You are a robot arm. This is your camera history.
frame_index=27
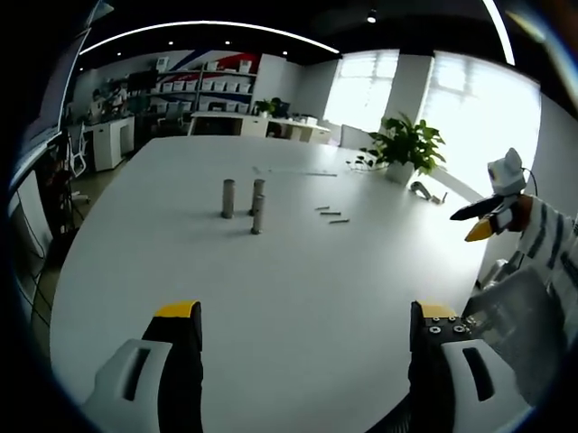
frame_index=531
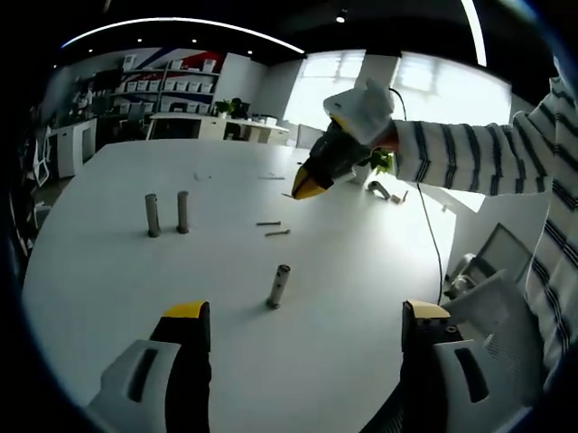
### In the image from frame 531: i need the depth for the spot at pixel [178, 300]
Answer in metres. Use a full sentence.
The camera is separated from the spot at pixel [178, 300] by 0.17 meters.

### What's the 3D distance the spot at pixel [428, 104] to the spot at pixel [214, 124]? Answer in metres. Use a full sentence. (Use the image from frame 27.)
As the crow flies, the spot at pixel [428, 104] to the spot at pixel [214, 124] is 4.67 meters.

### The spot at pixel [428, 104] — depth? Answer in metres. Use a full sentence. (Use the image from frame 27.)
The spot at pixel [428, 104] lies at roughly 1.90 meters from the camera.

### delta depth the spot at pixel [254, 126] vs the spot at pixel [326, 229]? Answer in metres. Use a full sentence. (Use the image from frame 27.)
Depth-wise, the spot at pixel [254, 126] exceeds the spot at pixel [326, 229] by 2.27 meters.

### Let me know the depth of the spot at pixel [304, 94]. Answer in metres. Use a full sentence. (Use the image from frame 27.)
Looking through the camera, the spot at pixel [304, 94] is about 4.52 meters away.

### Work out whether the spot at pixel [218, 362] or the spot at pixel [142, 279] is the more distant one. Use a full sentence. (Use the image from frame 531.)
For the spot at pixel [218, 362] versus the spot at pixel [142, 279], the deeper object is the spot at pixel [142, 279].

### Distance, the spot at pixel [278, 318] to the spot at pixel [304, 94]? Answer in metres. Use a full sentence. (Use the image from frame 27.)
As the crow flies, the spot at pixel [278, 318] to the spot at pixel [304, 94] is 5.67 meters.

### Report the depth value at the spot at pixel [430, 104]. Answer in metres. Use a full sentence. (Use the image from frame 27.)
Looking through the camera, the spot at pixel [430, 104] is about 1.88 meters away.

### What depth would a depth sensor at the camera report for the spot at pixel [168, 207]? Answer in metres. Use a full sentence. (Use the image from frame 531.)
The spot at pixel [168, 207] appears at a camera distance of 0.31 meters.

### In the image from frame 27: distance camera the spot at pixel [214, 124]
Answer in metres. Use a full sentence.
The distance between the camera and the spot at pixel [214, 124] comes out to 4.06 meters.

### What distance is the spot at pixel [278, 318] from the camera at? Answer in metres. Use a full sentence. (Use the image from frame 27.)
The camera is separated from the spot at pixel [278, 318] by 0.19 meters.

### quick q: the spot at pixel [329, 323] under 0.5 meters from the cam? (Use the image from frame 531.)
yep

